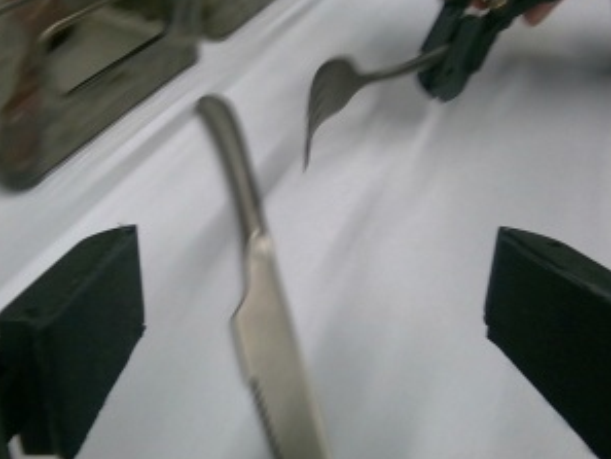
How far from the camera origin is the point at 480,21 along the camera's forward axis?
0.213 meters

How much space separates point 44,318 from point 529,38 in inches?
16.04

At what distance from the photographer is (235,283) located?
18.2 cm

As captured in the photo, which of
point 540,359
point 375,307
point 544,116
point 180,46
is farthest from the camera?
point 544,116

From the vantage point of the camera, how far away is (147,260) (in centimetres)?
18.3

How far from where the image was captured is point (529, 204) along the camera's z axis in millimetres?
237

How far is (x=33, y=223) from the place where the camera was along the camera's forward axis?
7.33 inches

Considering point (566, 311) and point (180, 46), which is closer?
point (566, 311)

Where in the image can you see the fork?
[332,91]

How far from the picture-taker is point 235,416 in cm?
14.9

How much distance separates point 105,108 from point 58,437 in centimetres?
19.1

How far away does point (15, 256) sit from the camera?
0.574 feet

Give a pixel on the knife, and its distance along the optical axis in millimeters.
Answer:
(268, 315), 172 millimeters

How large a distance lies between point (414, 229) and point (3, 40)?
0.186m

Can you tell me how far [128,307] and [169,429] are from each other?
0.244ft

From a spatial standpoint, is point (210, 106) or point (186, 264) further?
point (210, 106)

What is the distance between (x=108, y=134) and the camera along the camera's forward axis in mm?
228

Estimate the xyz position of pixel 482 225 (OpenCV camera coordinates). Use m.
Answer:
(0.086, -0.002, 0.223)

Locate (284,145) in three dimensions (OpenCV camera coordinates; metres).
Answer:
(-0.012, -0.046, 0.242)
